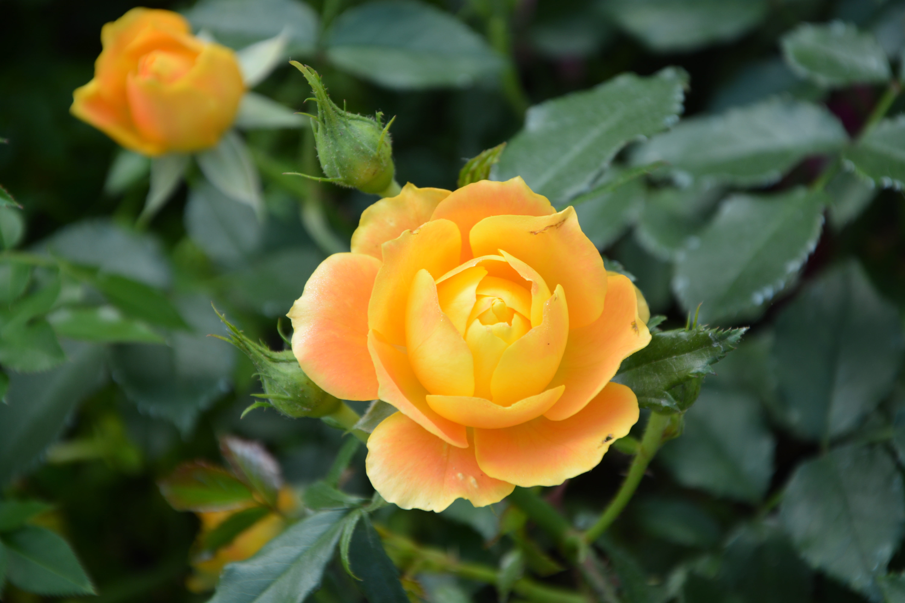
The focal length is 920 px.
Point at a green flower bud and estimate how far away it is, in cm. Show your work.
Location: (350, 144)
Edges: (292, 60), (388, 194)
Size in pixels = sqrt((388 - 292)^2 + (194 - 60)^2) = 165 px
Physical size ≈ 3.0 cm
Distance from the camera = focal length * physical size / size in pixels = 920 * 3.0 / 165 = 16.7 cm
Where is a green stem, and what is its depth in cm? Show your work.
Location: (632, 475)
Edges: (589, 542), (666, 415)
Size in pixels = sqrt((666 - 589)^2 + (542 - 415)^2) = 149 px
Physical size ≈ 2.8 cm
Distance from the camera = focal length * physical size / size in pixels = 920 * 2.8 / 149 = 17.3 cm
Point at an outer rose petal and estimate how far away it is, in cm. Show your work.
Location: (557, 441)
Edges: (481, 468), (637, 410)
Size in pixels = sqrt((637 - 481)^2 + (468 - 410)^2) = 166 px
Physical size ≈ 2.7 cm
Distance from the camera = focal length * physical size / size in pixels = 920 * 2.7 / 166 = 15.0 cm
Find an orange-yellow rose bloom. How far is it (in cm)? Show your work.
Location: (473, 341)
Edges: (329, 257), (625, 433)
Size in pixels = sqrt((625 - 329)^2 + (433 - 257)^2) = 344 px
Physical size ≈ 5.7 cm
Distance from the camera = focal length * physical size / size in pixels = 920 * 5.7 / 344 = 15.2 cm
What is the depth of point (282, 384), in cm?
15.7
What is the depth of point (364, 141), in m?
0.17
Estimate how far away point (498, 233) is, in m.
0.15
